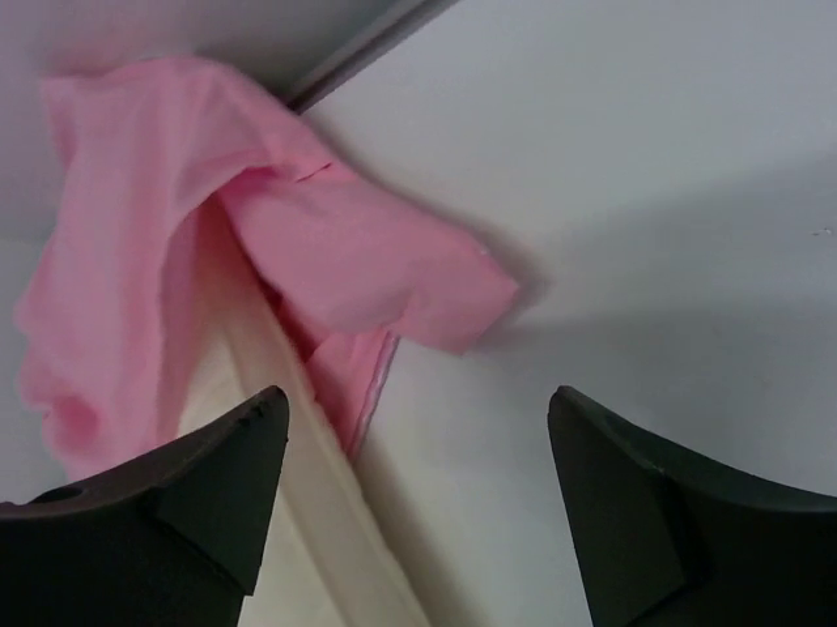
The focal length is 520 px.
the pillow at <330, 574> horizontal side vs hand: left
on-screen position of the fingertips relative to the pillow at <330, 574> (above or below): above
